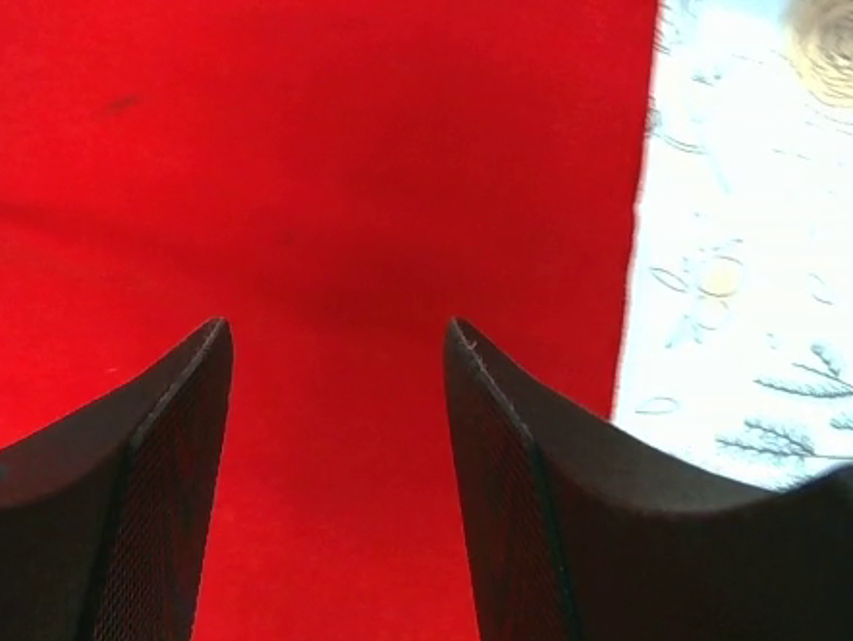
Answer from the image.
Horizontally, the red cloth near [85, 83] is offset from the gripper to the left.
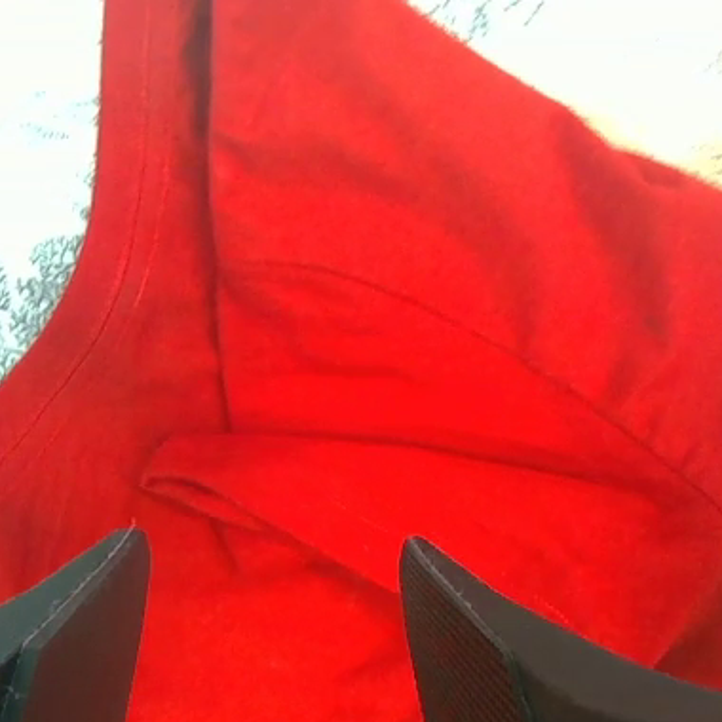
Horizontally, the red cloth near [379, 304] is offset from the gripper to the right.
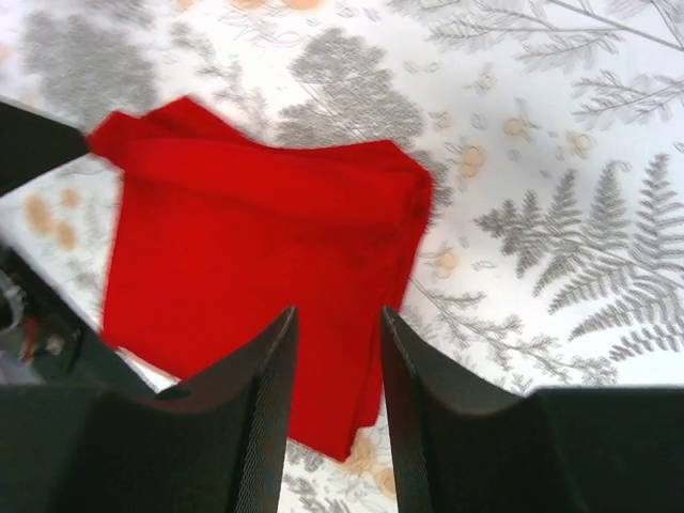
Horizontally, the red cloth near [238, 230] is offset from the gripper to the left.
